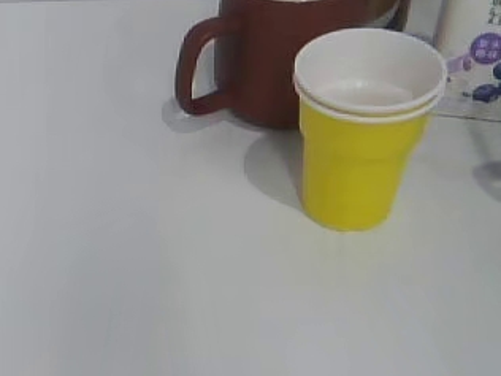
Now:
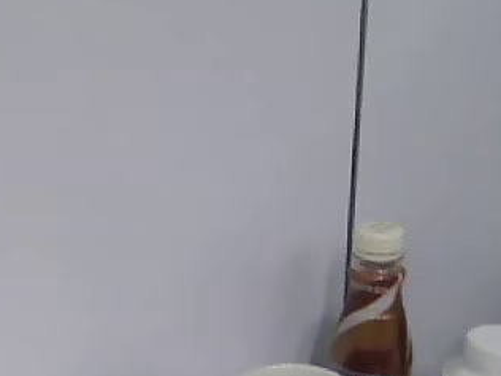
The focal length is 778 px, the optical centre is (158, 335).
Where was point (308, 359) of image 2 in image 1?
out of view
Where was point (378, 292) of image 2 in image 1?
out of view
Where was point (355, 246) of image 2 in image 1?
out of view
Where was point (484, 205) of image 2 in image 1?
out of view
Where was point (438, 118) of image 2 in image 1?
out of view
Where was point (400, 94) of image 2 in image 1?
out of view
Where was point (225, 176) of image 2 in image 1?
out of view
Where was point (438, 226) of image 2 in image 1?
out of view
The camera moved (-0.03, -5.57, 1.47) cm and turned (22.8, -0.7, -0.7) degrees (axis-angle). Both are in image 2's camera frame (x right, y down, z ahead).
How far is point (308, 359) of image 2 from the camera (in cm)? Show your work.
Match in image 1: out of view, so can't triangulate
Depth by eye ≈ 64.0 cm
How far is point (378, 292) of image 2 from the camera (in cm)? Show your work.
Match in image 1: out of view, so can't triangulate
Depth by eye ≈ 53.0 cm
